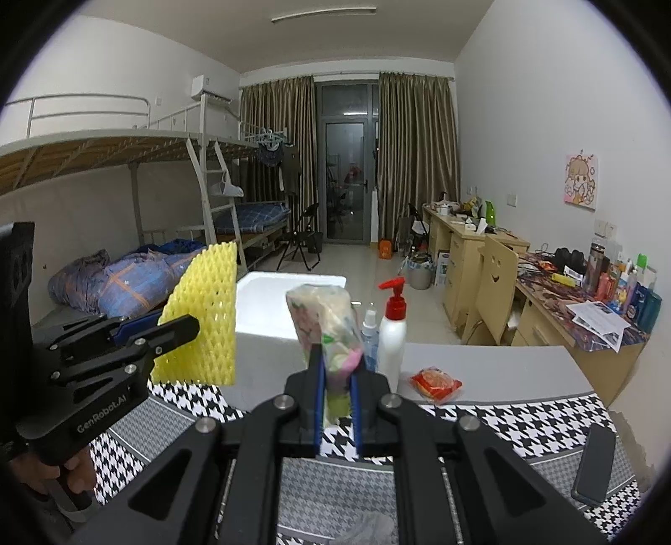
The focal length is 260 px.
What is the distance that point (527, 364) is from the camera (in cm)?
40.7

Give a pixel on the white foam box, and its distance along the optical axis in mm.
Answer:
[269, 302], 437 mm

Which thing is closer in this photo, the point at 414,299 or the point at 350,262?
the point at 414,299

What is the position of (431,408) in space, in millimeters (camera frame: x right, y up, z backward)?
(149, -191, -347)

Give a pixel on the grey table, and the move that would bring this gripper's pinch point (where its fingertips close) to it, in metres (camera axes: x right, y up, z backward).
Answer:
(503, 369), offset (0.327, -0.127, -0.276)

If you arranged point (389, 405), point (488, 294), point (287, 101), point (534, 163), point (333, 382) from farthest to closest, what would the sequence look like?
point (287, 101) > point (534, 163) > point (488, 294) > point (333, 382) > point (389, 405)

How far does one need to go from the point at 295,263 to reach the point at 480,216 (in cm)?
225.5

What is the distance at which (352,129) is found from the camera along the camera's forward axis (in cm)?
333.7

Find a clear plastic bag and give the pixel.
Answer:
(327, 331)

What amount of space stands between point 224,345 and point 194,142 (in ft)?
6.794

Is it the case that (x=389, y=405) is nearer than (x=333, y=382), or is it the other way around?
(x=389, y=405)

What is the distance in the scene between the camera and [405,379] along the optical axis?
1.354ft

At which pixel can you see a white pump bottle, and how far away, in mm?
(392, 336), 318 mm

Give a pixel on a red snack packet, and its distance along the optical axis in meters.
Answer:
(436,384), 0.368 meters

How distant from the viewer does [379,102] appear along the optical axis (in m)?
2.953

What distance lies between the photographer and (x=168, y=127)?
2.017 meters

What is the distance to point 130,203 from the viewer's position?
1805mm

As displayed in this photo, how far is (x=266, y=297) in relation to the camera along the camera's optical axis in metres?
0.433

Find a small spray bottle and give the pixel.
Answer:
[370,331]

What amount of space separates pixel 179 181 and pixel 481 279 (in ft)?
10.216

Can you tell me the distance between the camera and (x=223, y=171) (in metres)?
1.769

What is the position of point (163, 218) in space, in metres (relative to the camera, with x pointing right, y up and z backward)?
(-1.891, 0.741, -2.297)

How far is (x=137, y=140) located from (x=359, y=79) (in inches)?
126.38
